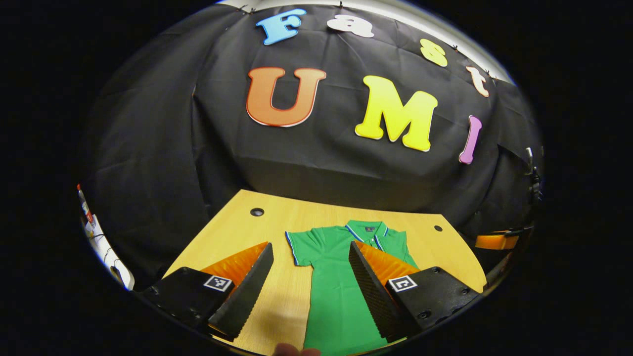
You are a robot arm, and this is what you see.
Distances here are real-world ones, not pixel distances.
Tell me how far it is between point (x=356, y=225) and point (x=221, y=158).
About 62.7 cm, straight-line.

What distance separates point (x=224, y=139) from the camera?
It's 54.8 cm away.

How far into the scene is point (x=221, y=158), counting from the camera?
Around 59.1 cm.

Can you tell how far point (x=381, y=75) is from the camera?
It's 44.7 cm away.

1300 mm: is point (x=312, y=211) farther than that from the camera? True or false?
False

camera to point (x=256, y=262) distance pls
It's 10.1 cm away.

